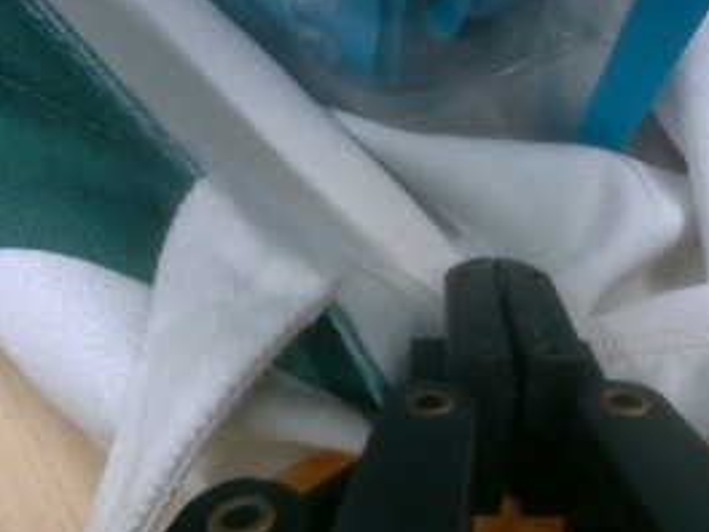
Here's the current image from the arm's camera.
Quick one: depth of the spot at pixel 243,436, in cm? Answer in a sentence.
The depth is 10.4 centimeters.
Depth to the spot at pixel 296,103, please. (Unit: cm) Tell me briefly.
Maybe 14.6 centimeters.
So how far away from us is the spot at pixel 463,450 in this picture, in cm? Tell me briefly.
Depth: 6.1 centimeters.
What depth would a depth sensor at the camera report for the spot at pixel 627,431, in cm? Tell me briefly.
6.1 centimeters, roughly.
